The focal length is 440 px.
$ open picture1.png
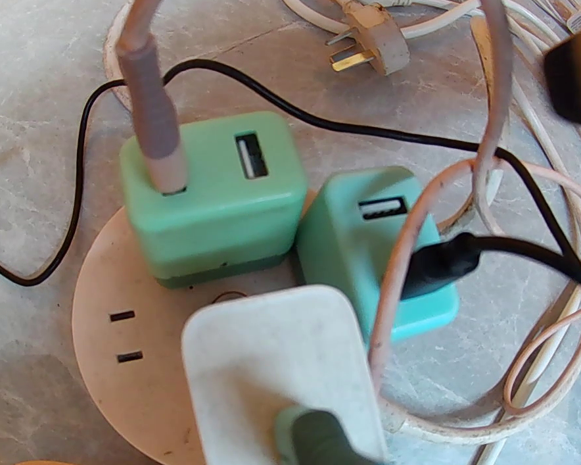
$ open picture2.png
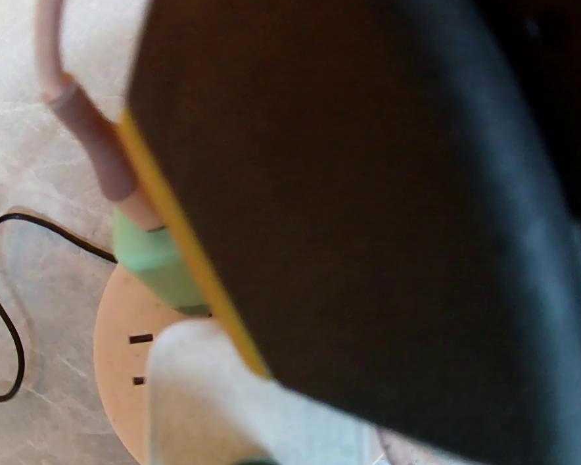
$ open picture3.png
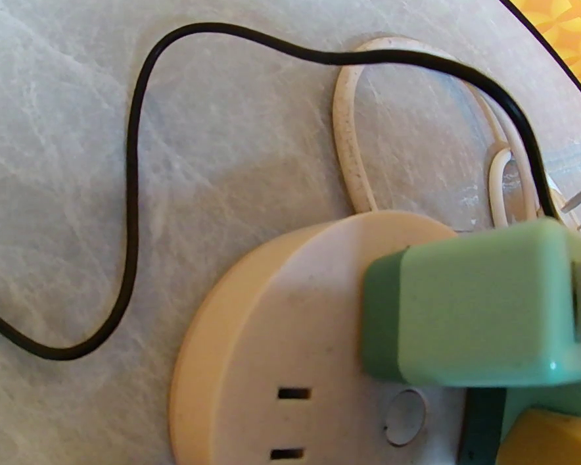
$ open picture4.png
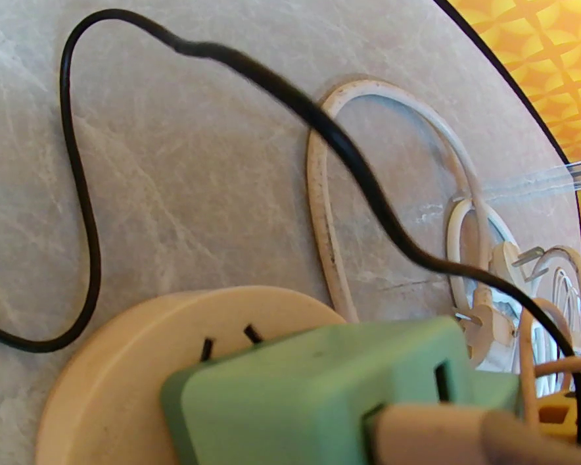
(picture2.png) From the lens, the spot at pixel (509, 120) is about 24 mm away.
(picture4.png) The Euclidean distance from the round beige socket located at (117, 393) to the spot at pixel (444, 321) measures 60 mm.
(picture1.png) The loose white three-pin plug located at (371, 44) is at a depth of 187 mm.
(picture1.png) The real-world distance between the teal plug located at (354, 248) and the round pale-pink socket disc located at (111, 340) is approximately 75 mm.
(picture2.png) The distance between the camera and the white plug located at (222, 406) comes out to 55 mm.
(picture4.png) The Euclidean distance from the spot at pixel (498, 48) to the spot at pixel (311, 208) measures 368 mm.
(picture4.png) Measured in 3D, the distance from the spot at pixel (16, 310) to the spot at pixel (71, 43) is 78 mm.
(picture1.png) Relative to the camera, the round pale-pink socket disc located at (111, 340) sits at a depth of 118 mm.
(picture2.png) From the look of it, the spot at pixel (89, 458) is 139 mm from the camera.
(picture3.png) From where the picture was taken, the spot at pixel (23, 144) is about 90 mm away.
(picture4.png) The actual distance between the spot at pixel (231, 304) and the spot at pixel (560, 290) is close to 423 mm.
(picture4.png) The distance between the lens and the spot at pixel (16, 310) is 89 mm.
